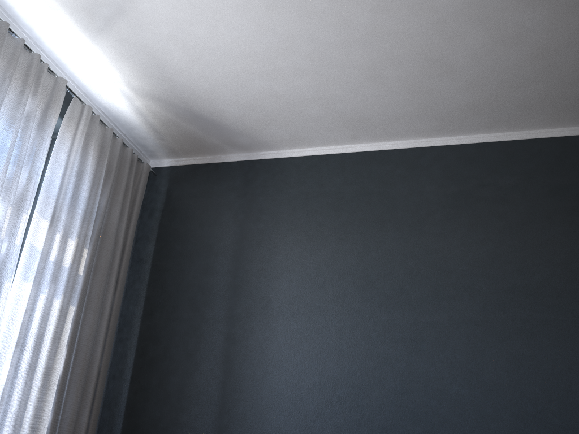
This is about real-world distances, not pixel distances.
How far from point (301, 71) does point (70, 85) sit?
1.49 meters

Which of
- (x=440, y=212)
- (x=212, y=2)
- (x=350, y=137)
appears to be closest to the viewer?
(x=212, y=2)

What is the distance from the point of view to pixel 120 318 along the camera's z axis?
365 centimetres

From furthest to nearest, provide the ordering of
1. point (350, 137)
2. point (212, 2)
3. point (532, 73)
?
point (350, 137)
point (532, 73)
point (212, 2)

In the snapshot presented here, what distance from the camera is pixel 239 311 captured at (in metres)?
3.44

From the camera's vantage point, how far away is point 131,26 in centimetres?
277

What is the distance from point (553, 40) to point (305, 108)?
58.5 inches

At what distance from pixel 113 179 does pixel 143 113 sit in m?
0.55

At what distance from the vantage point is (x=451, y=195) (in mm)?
3397

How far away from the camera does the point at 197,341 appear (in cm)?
343

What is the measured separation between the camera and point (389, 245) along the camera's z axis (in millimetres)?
3363

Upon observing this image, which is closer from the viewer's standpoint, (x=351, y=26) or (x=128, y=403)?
(x=351, y=26)

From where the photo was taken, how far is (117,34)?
2.83m

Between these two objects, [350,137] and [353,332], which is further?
[350,137]

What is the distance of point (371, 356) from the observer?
10.2 ft

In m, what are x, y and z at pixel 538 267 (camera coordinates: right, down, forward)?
(1.52, 0.26, 3.07)

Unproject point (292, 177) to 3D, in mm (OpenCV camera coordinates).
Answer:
(19, -360, 3766)

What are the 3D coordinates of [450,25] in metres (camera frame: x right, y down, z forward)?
(0.84, -1.04, 2.62)

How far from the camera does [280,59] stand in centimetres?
294

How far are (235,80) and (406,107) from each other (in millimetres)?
1122

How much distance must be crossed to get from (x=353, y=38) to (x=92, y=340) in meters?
2.32

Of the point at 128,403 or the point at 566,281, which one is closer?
the point at 566,281

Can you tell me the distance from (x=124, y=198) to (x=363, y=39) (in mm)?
1896
